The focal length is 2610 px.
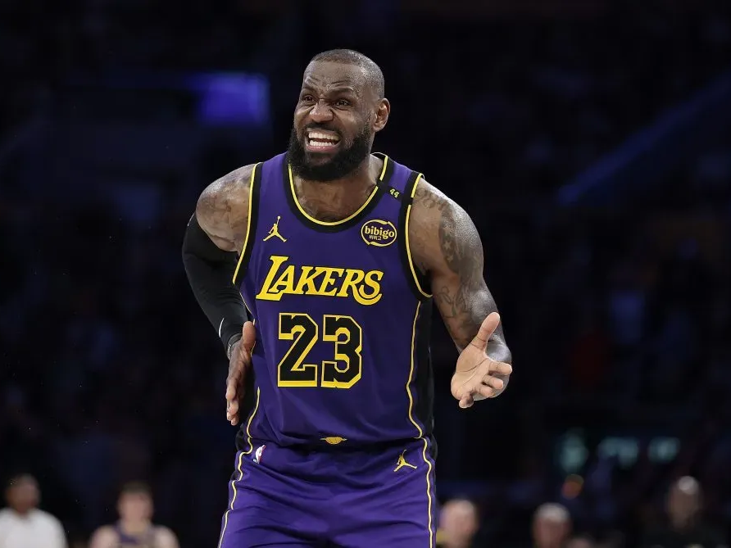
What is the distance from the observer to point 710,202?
28.7m

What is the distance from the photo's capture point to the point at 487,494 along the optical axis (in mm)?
22696

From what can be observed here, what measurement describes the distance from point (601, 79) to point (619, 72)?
0.36 meters

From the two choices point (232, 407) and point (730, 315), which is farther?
point (730, 315)

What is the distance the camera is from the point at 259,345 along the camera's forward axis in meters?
8.78

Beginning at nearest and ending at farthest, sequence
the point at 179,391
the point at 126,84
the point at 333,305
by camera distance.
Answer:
1. the point at 333,305
2. the point at 179,391
3. the point at 126,84

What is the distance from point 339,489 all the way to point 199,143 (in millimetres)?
19156

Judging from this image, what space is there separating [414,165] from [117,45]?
4.30m

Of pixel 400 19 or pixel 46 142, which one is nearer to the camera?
pixel 46 142

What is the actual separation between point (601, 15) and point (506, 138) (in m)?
5.92

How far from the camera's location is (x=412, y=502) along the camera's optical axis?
860 cm

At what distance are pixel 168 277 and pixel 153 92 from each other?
4.06 meters

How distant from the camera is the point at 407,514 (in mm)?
8525

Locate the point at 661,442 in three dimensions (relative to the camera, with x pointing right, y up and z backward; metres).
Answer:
(2.69, -1.53, -23.69)

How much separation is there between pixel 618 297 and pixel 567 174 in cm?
328

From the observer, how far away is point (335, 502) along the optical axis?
8390mm

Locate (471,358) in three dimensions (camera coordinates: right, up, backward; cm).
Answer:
(34, -27, -839)

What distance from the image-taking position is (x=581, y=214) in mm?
27050

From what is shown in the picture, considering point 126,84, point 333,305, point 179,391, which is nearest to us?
point 333,305

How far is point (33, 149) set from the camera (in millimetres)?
26818

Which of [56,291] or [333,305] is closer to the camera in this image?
[333,305]

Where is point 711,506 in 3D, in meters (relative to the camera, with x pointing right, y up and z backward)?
(2.96, -1.99, -22.37)

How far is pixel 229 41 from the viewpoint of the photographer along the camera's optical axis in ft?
102
